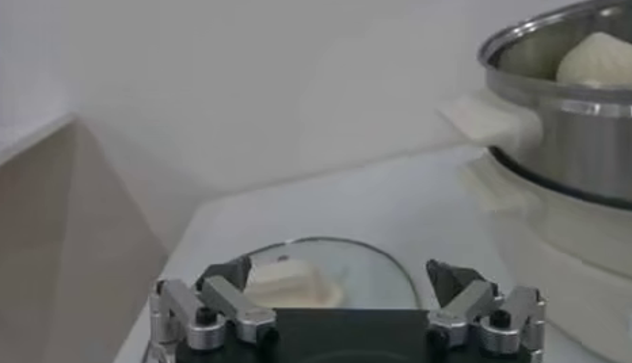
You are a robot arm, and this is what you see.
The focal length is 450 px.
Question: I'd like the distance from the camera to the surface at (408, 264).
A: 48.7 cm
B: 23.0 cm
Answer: A

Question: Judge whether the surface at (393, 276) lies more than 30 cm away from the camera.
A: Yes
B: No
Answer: A

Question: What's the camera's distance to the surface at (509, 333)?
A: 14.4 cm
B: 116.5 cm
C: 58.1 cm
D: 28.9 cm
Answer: A

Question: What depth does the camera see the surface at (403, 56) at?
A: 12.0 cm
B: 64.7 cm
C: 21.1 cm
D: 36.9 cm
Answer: B

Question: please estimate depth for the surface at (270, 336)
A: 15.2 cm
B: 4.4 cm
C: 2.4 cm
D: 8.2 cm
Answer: A

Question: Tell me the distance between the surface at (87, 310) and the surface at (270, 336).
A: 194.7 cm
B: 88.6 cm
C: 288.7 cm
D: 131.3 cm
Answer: B

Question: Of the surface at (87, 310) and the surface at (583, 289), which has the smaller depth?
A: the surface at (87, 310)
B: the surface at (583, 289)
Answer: B

